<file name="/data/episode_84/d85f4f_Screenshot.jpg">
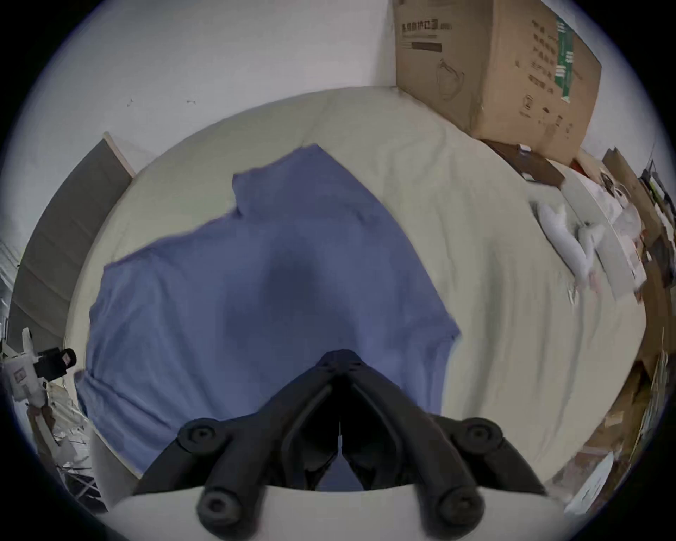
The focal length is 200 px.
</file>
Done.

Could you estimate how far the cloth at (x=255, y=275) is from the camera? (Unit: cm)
20.1
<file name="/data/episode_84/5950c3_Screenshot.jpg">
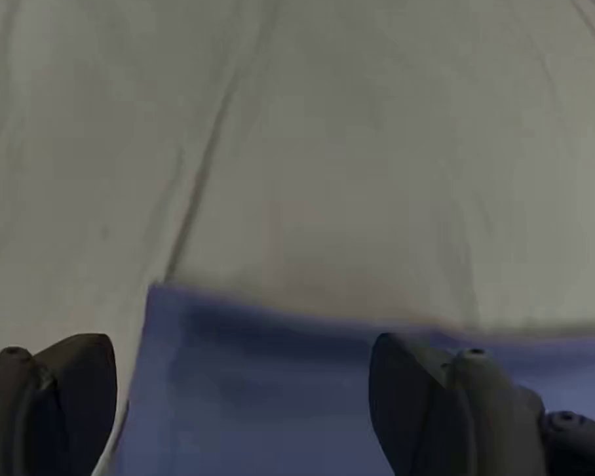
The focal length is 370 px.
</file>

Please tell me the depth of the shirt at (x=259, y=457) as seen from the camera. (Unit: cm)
13.4
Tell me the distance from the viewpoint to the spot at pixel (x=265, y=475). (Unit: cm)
13.2
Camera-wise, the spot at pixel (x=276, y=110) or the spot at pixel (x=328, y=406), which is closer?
spot at pixel (x=328, y=406)
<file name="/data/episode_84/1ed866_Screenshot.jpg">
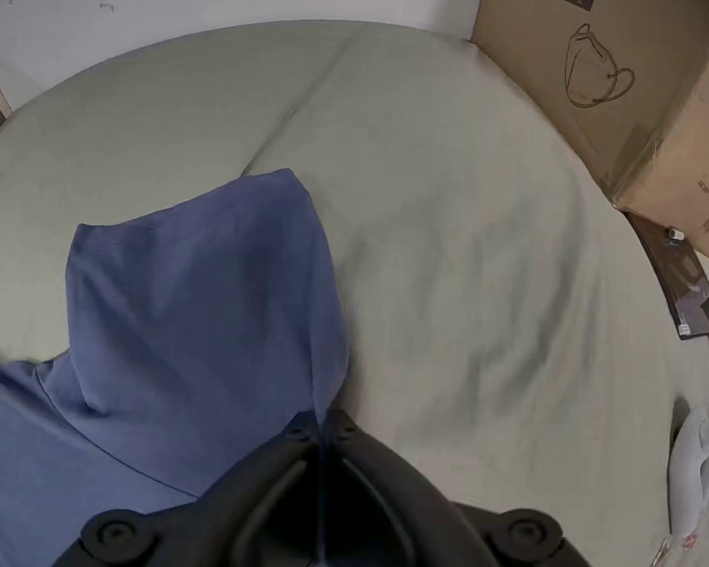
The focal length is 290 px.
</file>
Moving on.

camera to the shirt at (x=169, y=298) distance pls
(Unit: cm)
14.3
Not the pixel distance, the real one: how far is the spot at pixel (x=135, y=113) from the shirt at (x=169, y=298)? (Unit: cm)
28.9
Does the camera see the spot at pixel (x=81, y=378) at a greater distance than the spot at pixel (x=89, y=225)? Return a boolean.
False
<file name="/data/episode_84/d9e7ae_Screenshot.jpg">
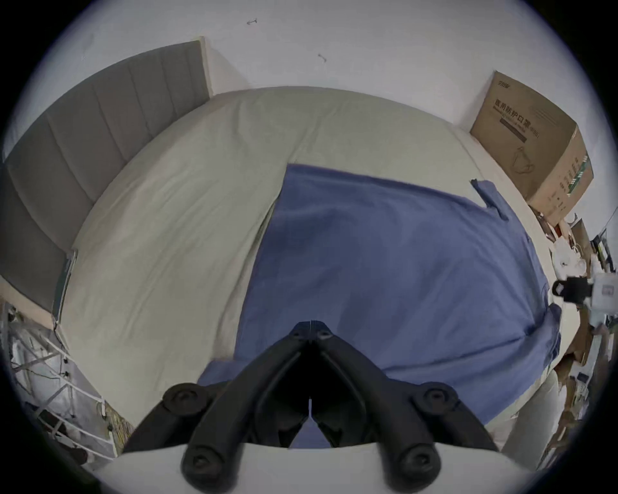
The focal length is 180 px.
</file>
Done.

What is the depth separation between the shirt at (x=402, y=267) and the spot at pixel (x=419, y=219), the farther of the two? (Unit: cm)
4.0
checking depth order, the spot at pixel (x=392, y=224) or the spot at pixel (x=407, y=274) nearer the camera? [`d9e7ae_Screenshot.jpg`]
spot at pixel (x=407, y=274)
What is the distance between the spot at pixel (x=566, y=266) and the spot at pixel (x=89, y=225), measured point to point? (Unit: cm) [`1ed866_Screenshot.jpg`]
36.5
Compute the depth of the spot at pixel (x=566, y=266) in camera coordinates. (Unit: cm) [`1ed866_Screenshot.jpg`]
18.8
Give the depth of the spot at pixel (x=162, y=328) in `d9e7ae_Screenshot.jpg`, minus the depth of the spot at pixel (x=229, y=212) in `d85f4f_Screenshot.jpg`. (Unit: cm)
-10.9
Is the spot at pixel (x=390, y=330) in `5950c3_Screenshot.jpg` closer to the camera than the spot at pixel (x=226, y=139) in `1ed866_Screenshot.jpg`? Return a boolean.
True
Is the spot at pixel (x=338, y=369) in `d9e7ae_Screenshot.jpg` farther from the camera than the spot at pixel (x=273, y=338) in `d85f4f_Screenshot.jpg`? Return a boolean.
False
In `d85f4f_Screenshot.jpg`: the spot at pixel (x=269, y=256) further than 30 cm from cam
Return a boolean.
False
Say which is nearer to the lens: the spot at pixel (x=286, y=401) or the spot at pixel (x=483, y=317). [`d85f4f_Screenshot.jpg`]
spot at pixel (x=286, y=401)
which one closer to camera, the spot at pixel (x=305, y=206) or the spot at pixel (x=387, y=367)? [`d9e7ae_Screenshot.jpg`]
spot at pixel (x=387, y=367)
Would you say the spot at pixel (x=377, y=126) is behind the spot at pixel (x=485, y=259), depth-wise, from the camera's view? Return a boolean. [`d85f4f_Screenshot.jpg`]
True
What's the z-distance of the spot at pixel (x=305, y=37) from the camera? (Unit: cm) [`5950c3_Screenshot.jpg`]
23.7
